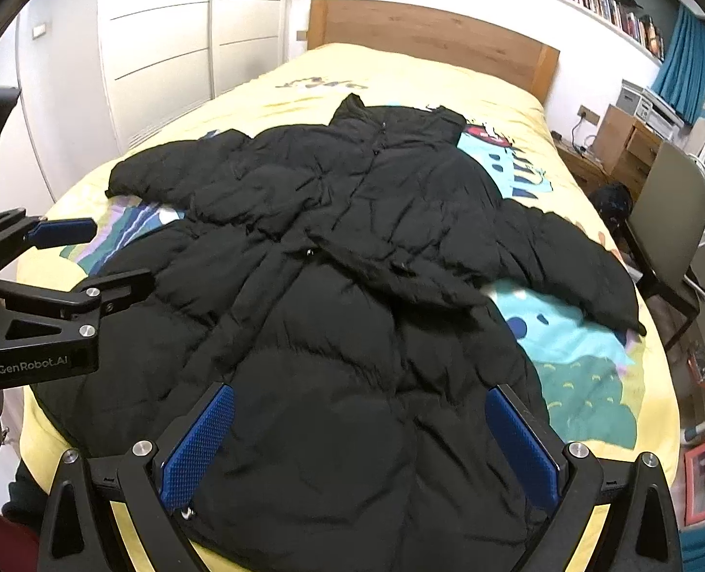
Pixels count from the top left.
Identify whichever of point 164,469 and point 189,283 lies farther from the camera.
point 189,283
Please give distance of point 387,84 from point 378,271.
121.5 cm
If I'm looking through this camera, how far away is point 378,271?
27.8 cm
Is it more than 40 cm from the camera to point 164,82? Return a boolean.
true
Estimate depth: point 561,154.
122.5 cm
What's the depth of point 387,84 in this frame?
110.3 cm
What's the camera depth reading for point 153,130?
99.5 cm
